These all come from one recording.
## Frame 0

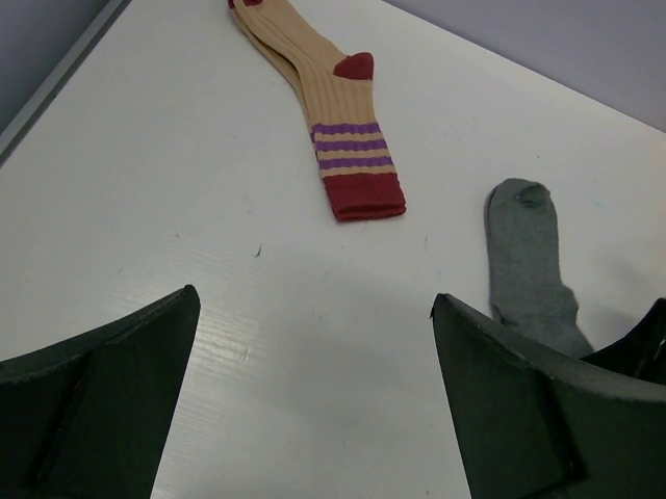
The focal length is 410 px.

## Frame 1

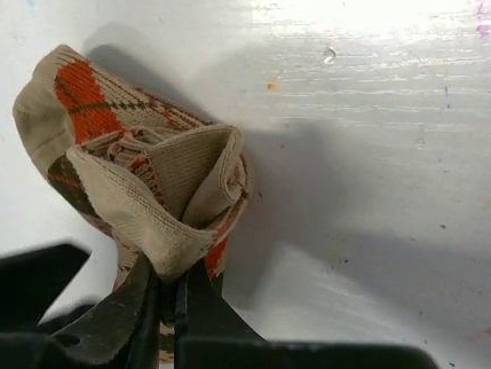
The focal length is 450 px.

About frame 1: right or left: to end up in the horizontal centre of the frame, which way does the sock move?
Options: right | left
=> right
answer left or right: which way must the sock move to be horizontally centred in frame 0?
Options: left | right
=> left
